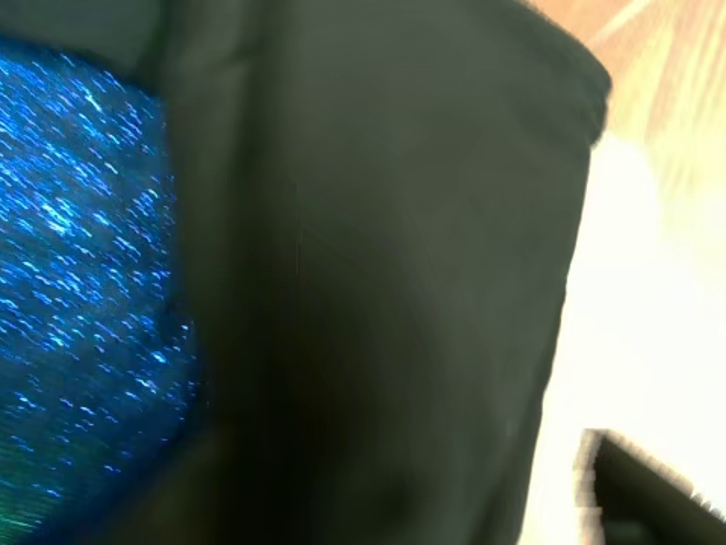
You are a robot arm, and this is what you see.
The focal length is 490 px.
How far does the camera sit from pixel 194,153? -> 16.2 centimetres.
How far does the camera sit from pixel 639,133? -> 22.2 centimetres.
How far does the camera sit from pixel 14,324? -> 15.2 centimetres.
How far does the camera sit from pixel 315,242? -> 16.8 centimetres.
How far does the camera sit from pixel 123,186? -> 15.7 centimetres.
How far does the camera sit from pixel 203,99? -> 15.9 centimetres.
